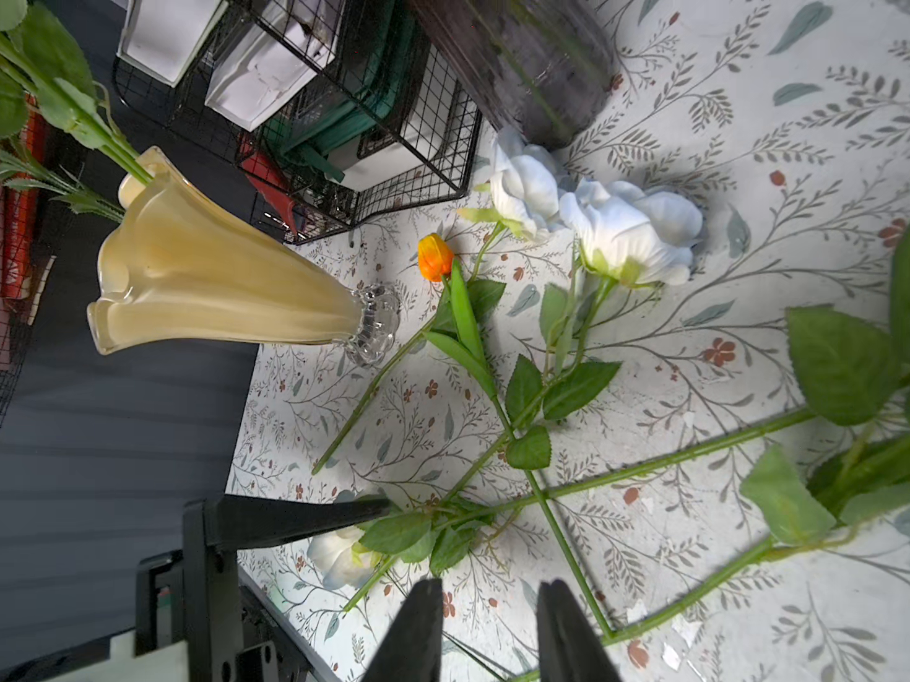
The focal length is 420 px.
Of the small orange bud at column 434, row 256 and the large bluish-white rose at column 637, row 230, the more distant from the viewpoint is the small orange bud.
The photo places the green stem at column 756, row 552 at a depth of 20.1 cm.
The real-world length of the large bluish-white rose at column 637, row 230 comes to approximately 7.8 cm.
